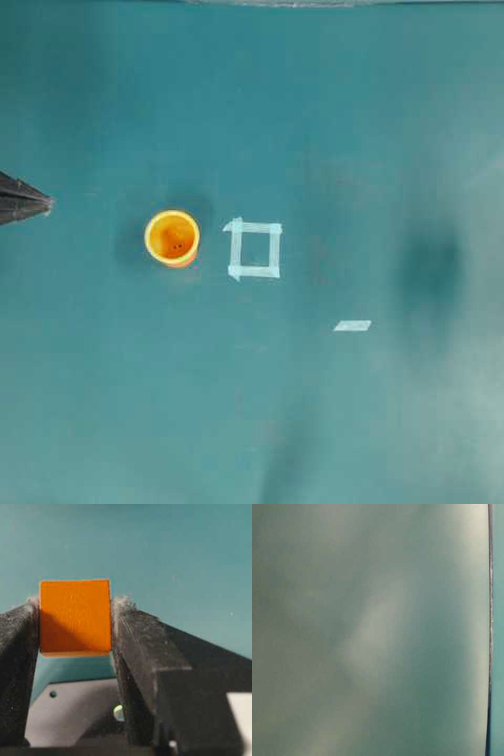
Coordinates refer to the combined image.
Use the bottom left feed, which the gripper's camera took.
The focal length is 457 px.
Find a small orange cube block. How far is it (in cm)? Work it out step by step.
Location: (76, 617)
Opposite edges: (39, 619), (111, 617)
Span in pixels = √((111 - 39)² + (619 - 617)²) = 72 px
Actual span ≈ 2.2 cm
Distance from the camera = focal length × actual span / span in pixels = 457 × 2.2 / 72 = 14.0 cm
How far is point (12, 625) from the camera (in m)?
0.123
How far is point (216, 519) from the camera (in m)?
0.322
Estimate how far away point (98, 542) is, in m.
0.328
